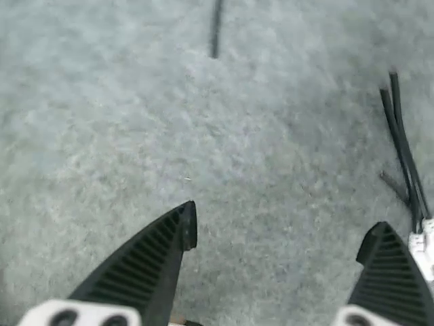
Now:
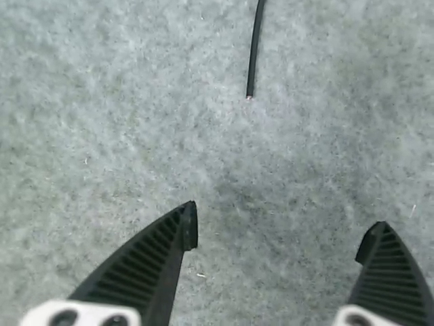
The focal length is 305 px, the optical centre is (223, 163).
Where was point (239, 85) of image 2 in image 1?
[208, 50]
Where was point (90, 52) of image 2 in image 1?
[102, 33]
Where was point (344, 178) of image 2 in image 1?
[283, 113]
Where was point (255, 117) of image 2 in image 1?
[220, 73]
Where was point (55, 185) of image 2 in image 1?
[92, 126]
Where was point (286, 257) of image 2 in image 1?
[245, 167]
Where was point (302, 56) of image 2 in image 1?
[251, 25]
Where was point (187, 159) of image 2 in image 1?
[176, 105]
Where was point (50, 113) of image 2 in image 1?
[82, 78]
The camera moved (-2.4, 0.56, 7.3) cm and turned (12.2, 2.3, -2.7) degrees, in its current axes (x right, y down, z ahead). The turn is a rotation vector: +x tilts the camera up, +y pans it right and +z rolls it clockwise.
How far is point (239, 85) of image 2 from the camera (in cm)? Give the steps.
In image 1: (208, 50)
Lens distortion: small
Without the rotation = (208, 50) rotated by (-12.2, -2.3, 2.7) degrees = (200, 118)
Parallax in x = 200 - 239 = -39 px
Pixels from centre = 200 - 223 = -23 px
Depth = (focal length · move right - pixels from centre · move ahead) / parallax = (305 · (-2.4) - (-23) · 7.3) / (-39) = (-732 - (-167.9)) / (-39) = -564.1 / (-39) = 14.5 cm
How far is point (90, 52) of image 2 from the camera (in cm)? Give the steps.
In image 1: (102, 33)
Lens distortion: small
Without the rotation = (102, 33) rotated by (-12.2, -2.3, 2.7) degrees = (101, 98)
Parallax in y = 98 - 52 = 46 px
Pixels from centre = 98 - 163 = -65 px
Depth = (focal length · move down - pixels from centre · move ahead) / parallax = (305 · 0.56 - (-65) · 7.3) / 46 = (170.8 - (-474.5)) / 46 = 645.3 / 46 = 14.0 cm
